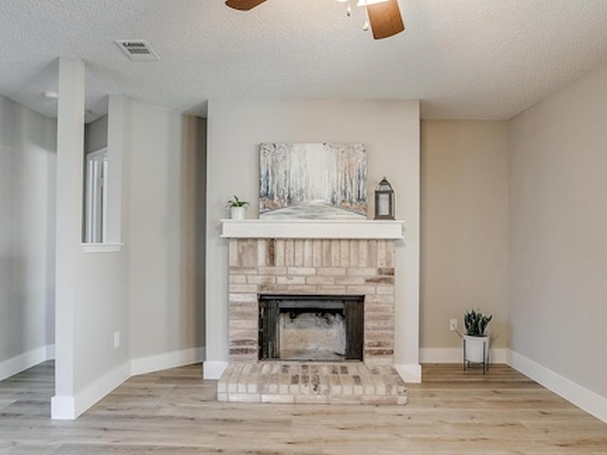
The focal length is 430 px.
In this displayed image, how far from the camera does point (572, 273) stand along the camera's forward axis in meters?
3.28

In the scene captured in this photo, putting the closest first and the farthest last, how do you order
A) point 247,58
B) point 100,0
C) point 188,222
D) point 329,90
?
1. point 100,0
2. point 247,58
3. point 329,90
4. point 188,222

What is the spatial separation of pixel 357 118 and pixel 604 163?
1.91 metres

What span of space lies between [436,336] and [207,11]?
11.5ft

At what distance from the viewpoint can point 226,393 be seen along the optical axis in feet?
10.6

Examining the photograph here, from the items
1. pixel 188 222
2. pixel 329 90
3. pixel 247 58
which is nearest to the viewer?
pixel 247 58

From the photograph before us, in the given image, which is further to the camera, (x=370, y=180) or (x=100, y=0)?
(x=370, y=180)

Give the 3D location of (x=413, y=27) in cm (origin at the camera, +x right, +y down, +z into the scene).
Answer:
(65, -117, 260)

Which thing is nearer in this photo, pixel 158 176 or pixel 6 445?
pixel 6 445

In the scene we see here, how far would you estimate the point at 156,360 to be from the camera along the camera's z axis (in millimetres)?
4062

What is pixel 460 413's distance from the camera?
2.98m

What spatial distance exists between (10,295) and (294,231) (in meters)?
2.63

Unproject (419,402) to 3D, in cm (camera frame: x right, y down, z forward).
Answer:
(88, 133, 321)

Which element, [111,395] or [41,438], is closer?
[41,438]

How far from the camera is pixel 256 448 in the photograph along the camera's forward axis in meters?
2.46

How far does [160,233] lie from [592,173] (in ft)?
11.9

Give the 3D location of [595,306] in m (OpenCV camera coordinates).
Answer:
(2.06, 0.56, 3.00)

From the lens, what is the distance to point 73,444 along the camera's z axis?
8.26ft

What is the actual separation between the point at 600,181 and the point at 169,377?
374 centimetres

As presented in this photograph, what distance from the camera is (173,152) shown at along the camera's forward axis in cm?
430

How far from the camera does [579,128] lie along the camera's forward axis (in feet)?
10.7

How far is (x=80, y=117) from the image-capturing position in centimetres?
319

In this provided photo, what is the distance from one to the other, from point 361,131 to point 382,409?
2.32m
